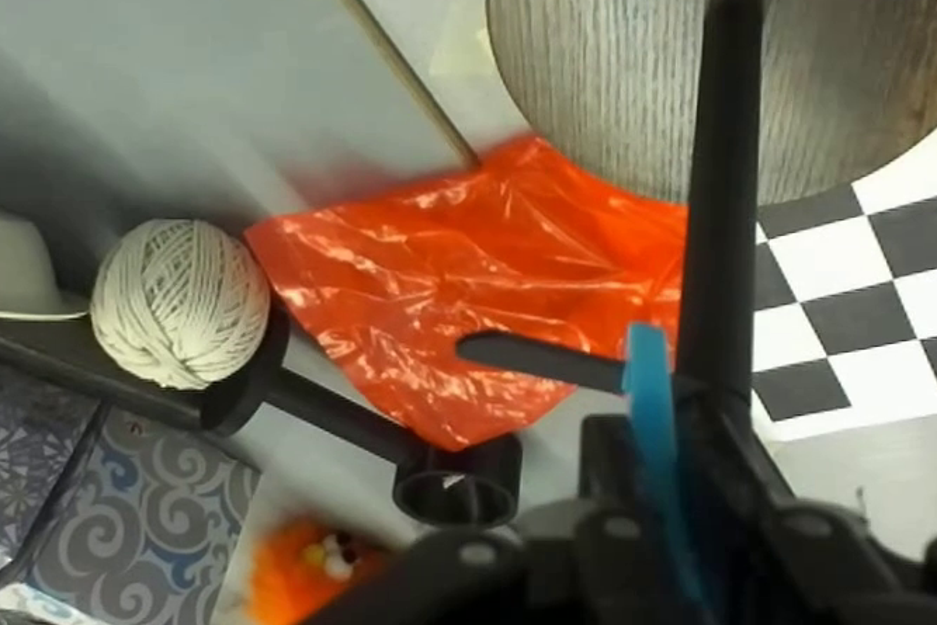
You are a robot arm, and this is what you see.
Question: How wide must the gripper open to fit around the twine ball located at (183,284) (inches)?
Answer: 3.0 inches

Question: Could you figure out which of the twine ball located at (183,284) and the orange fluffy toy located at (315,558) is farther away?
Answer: the orange fluffy toy

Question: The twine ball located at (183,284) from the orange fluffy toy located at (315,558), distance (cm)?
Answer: 28.5 centimetres

